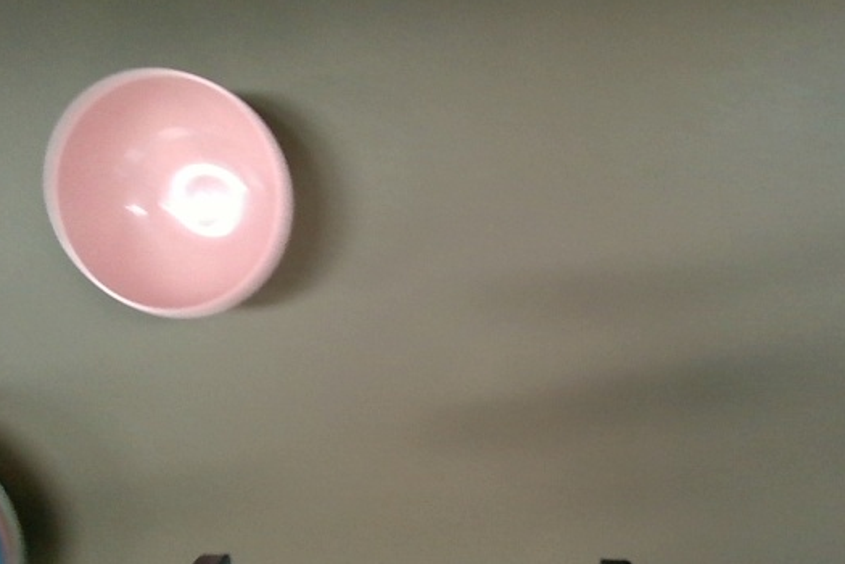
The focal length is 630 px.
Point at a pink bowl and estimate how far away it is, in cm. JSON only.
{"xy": [171, 200], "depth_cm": 38.9}
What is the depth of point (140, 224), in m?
0.385
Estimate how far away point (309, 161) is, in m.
0.399
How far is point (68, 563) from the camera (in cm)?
44.9
